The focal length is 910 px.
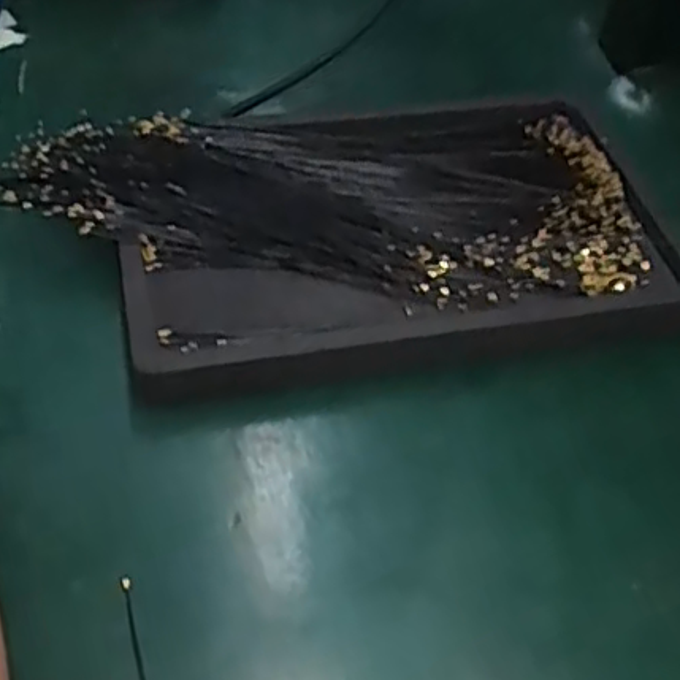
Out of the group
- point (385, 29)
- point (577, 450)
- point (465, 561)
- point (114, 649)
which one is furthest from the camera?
point (385, 29)

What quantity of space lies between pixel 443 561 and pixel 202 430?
0.10 metres

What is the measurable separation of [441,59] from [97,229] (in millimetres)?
239

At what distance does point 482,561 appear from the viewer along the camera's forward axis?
325 mm

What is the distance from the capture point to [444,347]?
368 mm

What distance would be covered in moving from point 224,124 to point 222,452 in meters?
0.18

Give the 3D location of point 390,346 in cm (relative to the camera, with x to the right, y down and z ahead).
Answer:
(2.0, 0.3, 36.3)

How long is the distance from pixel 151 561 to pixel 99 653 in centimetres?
3.5

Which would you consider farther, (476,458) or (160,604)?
(476,458)

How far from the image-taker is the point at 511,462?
1.159 feet

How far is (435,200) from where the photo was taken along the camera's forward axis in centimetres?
42.0

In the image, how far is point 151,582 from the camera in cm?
30.8

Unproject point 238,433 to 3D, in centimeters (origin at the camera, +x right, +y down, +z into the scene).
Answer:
(-4.0, 3.7, 35.4)

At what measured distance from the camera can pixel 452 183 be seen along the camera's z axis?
42.7 centimetres

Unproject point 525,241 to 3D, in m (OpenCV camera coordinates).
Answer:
(0.082, -0.044, 0.406)

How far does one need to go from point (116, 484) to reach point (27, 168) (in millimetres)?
162

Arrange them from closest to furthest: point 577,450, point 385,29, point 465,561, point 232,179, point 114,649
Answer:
point 114,649 < point 465,561 < point 577,450 < point 232,179 < point 385,29

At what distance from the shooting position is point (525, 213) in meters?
0.41

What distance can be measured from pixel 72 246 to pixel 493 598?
224mm

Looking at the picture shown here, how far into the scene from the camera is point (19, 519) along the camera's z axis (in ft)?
1.06

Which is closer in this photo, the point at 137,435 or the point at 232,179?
the point at 137,435

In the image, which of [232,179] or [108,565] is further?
[232,179]

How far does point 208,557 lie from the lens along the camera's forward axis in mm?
316
